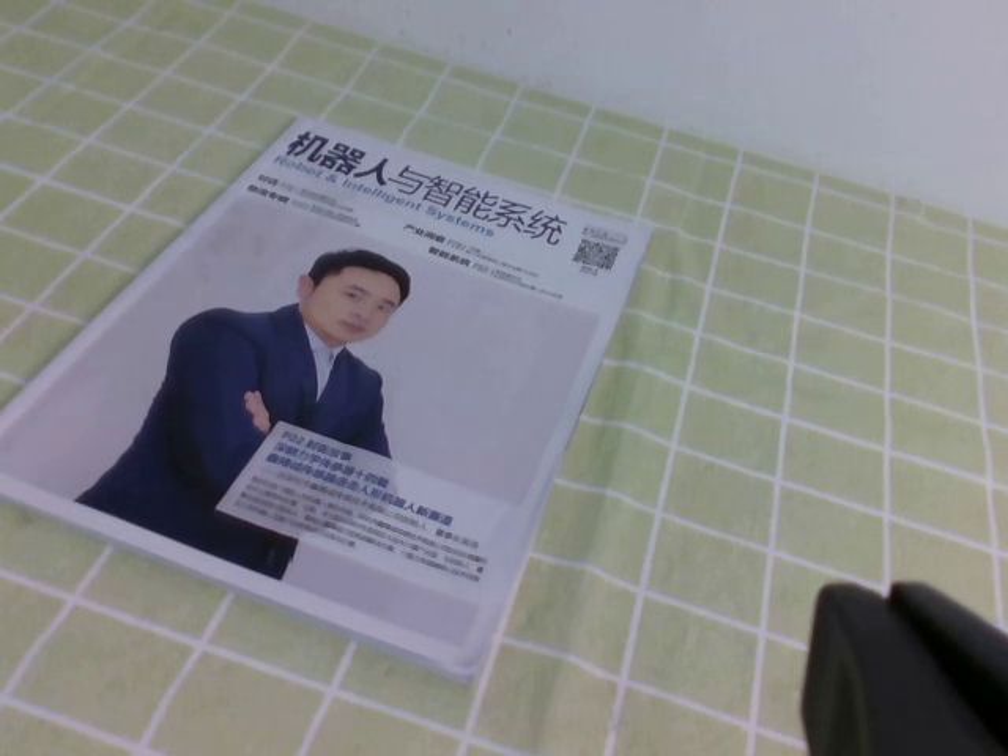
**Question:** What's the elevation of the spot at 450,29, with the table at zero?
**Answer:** About 17 millimetres

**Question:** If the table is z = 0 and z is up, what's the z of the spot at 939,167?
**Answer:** About 24 millimetres

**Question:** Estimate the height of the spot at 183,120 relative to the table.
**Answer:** About 0 millimetres

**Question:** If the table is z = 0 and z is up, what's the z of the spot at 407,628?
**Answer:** About 0 millimetres

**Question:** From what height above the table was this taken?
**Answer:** About 312 millimetres

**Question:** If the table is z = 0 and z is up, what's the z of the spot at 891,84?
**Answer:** About 64 millimetres

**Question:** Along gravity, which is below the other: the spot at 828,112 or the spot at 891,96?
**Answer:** The spot at 828,112

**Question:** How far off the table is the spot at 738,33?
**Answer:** About 66 millimetres

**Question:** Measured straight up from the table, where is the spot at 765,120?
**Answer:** About 21 millimetres

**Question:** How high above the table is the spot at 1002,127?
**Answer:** About 58 millimetres

